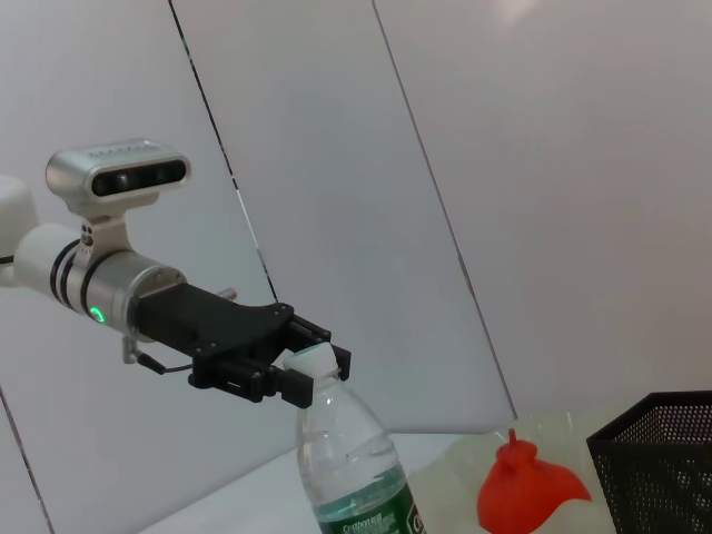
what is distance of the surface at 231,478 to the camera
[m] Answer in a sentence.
The range from the camera to the surface at 231,478 is 0.975 m.

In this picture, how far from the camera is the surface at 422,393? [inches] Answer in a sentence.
Seen from the camera, the surface at 422,393 lies at a depth of 34.2 in.

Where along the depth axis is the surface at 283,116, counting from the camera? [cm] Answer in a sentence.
Relative to the camera, the surface at 283,116 sits at a depth of 91.5 cm.

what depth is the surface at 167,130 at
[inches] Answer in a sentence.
Seen from the camera, the surface at 167,130 lies at a depth of 39.8 in.

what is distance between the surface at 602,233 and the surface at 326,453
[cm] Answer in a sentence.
Measured point to point, the surface at 602,233 and the surface at 326,453 are 34.7 cm apart.

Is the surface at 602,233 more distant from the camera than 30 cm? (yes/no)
yes

